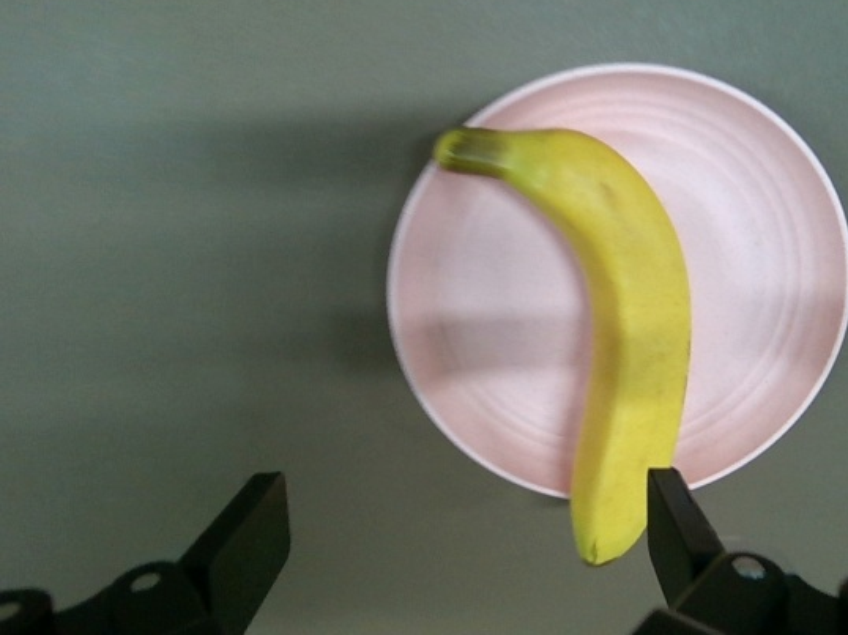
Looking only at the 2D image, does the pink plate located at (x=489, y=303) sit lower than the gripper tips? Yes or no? No
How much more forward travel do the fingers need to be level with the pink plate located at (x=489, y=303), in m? 0.12 meters
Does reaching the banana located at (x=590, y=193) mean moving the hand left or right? Right
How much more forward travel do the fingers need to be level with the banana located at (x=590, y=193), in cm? 9 centimeters
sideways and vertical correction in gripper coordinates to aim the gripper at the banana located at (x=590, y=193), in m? 0.04 meters right / 0.08 meters up
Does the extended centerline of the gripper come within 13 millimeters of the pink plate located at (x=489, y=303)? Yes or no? No
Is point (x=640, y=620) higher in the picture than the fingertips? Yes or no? No
